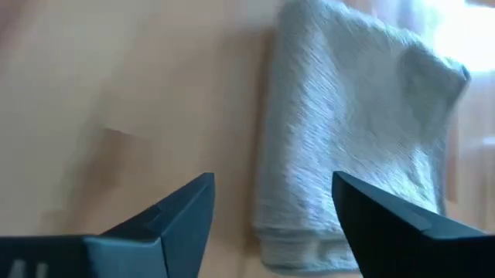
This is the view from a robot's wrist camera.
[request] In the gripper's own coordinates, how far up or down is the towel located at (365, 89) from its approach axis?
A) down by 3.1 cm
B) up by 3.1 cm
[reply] B) up by 3.1 cm
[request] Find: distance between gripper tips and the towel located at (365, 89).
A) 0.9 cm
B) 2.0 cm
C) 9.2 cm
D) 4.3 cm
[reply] C) 9.2 cm
